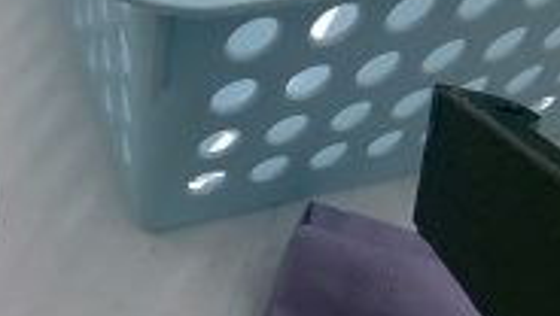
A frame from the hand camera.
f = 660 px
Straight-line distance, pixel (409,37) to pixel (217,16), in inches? 1.9 in
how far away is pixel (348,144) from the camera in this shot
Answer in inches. 6.2 in
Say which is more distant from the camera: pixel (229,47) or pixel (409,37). Pixel (409,37)
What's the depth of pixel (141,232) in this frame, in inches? 6.1 in
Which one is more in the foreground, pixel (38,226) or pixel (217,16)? Pixel (217,16)
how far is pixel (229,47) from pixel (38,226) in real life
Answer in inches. 2.7 in
